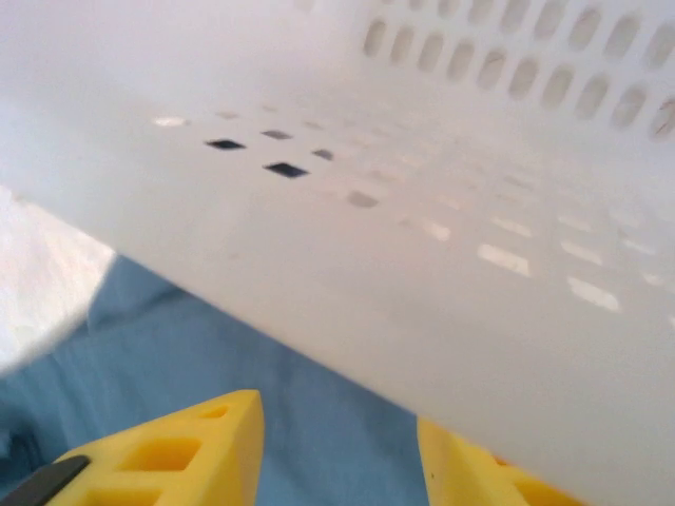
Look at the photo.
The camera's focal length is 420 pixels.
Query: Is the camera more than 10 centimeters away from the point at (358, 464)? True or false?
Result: True
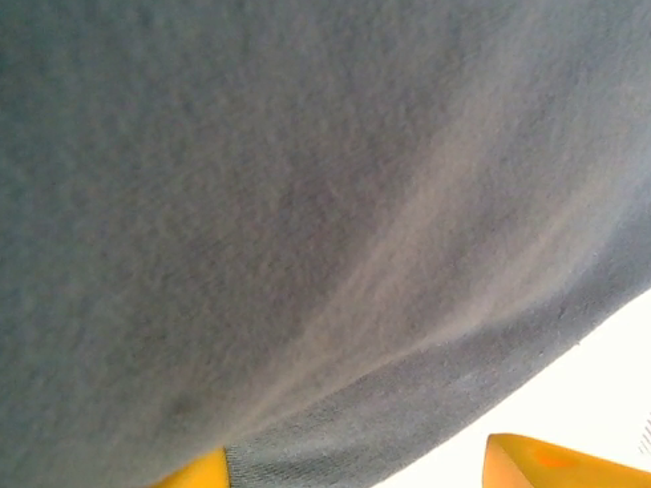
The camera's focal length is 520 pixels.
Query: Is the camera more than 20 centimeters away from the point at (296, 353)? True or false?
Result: False
